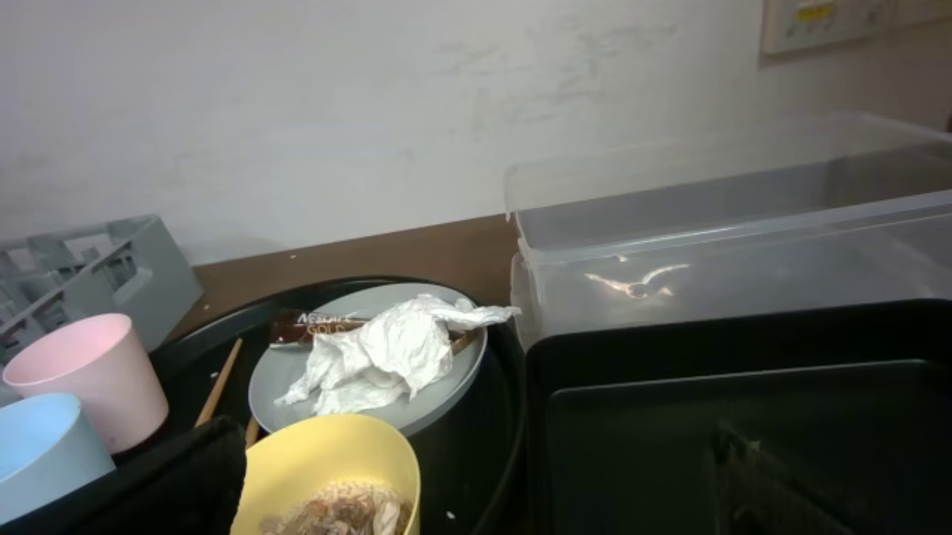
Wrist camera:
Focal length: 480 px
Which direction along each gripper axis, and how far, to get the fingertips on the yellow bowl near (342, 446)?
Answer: Left by 3.0 in, then down by 5.6 in, then forward by 5.5 in.
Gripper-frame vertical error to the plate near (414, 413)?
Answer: Down by 6.3 in.
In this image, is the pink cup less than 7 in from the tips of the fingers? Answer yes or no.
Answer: No.
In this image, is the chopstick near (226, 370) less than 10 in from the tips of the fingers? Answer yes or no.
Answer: No.
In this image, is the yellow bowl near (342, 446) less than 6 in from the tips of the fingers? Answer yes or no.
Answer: No.
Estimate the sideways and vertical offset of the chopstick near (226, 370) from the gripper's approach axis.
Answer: Left by 8.4 in, then down by 7.2 in.
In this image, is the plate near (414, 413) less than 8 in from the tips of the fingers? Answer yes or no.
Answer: No.
